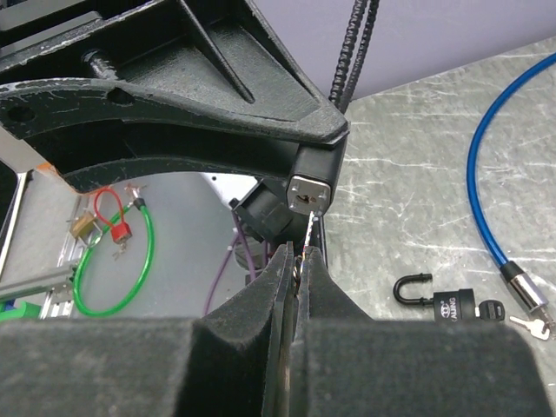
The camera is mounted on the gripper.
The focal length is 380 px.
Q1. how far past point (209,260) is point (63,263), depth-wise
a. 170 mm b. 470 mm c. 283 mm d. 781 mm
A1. a. 170 mm

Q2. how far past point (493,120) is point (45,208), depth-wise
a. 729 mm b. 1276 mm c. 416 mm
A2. c. 416 mm

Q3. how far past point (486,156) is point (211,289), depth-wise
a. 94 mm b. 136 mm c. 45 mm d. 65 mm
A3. a. 94 mm

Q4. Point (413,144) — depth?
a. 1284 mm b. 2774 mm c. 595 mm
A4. c. 595 mm

